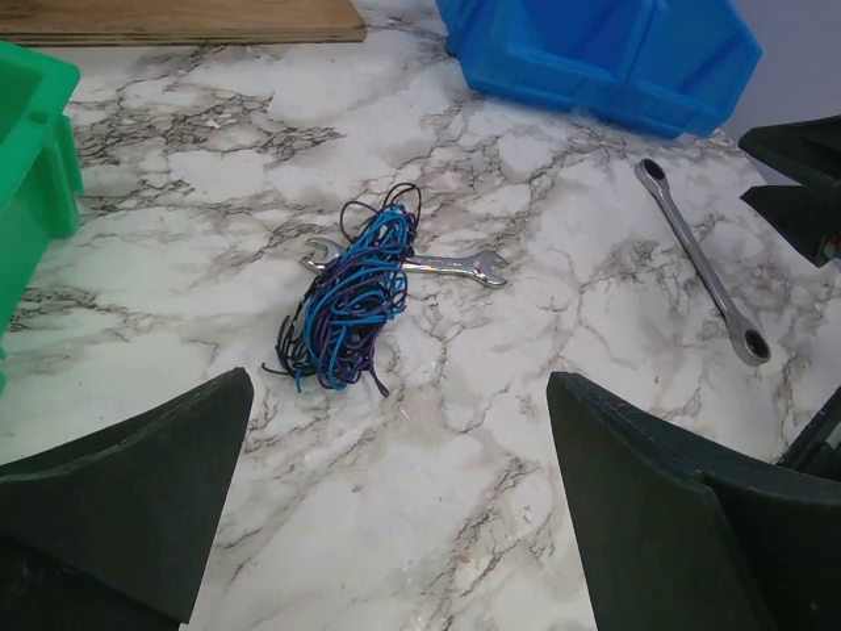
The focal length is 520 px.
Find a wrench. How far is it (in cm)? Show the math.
Location: (749, 342)
Endpoints: (640, 163), (760, 363)
Span in the image = √((760 − 640)² + (363 − 163)²) = 233 px
Real span ≈ 22.6 cm
Depth = focal length × real span ÷ span in the image = 520 × 22.6 ÷ 233 = 50.4 cm
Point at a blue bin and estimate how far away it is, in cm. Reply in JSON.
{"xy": [535, 36], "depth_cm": 56.5}
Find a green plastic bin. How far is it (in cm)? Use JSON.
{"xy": [40, 163], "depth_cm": 21.1}
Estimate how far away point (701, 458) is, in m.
0.085
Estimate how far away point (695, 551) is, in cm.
7.5
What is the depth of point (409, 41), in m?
0.471
